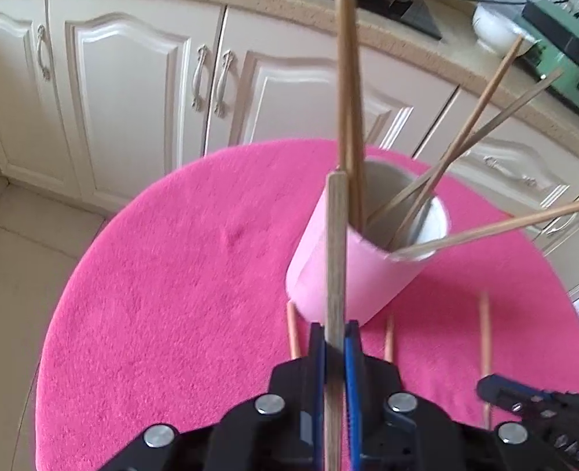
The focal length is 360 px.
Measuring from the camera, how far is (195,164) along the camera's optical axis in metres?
0.328

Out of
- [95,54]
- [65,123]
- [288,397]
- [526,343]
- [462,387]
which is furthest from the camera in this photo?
[65,123]

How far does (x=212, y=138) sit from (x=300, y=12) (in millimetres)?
324

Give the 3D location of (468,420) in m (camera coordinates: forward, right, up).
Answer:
(0.237, 0.144, -0.153)

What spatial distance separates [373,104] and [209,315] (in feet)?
1.541

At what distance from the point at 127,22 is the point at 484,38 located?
69.4 cm

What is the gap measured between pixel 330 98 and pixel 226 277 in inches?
16.79

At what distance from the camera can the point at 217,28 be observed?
0.505 meters

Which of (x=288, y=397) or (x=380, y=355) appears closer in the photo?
(x=288, y=397)

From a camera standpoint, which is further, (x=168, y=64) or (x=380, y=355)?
(x=168, y=64)

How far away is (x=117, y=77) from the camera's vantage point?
60.9cm

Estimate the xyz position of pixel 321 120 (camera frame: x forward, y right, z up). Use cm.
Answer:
(62.0, 5.4, 20.9)

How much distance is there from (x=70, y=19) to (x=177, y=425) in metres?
0.715

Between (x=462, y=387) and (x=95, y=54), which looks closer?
(x=462, y=387)

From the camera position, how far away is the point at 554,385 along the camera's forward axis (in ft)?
0.889

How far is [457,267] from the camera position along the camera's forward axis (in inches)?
12.99

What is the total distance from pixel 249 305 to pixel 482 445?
211 millimetres

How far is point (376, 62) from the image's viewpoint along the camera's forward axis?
50.2 cm

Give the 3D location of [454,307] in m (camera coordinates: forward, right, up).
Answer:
(0.300, 0.152, -0.067)

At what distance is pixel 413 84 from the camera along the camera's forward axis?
1.696ft

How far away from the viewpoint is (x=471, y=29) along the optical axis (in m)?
0.660

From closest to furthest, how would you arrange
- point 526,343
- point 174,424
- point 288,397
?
point 288,397 → point 174,424 → point 526,343

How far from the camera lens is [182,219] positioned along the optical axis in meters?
0.289
